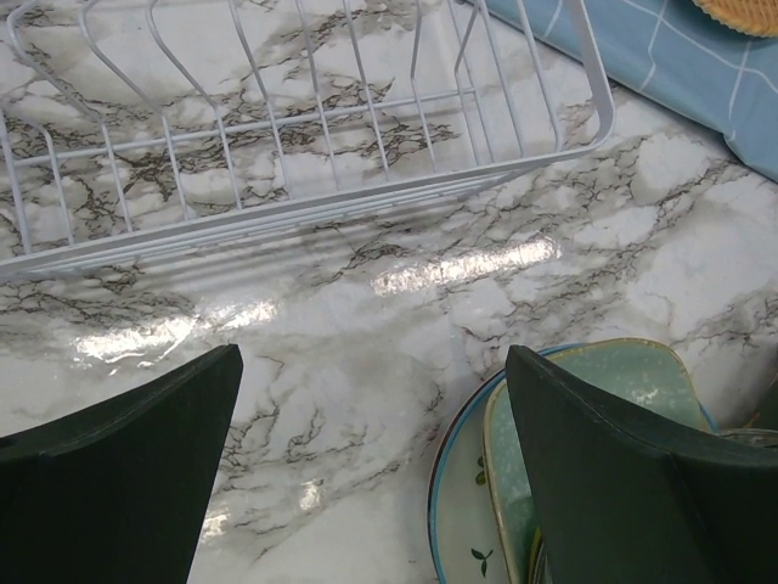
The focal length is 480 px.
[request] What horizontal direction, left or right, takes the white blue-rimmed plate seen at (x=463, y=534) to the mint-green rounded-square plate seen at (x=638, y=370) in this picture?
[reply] right
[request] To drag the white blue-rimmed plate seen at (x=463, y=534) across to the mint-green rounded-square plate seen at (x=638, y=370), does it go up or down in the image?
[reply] up
